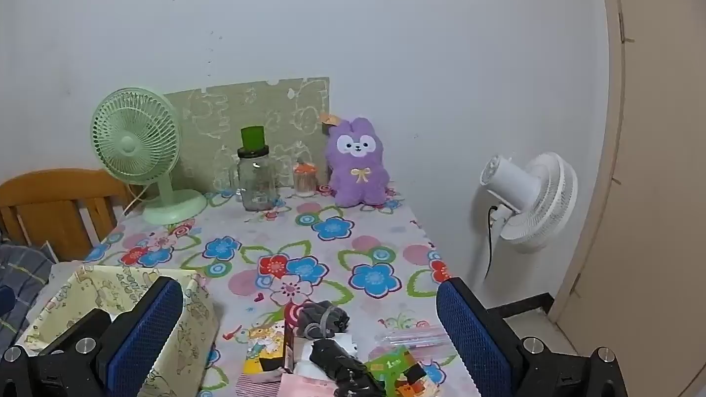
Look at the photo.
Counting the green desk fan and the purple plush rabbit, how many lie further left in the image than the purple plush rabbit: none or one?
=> one
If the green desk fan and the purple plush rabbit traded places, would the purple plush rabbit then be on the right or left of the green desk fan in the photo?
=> left
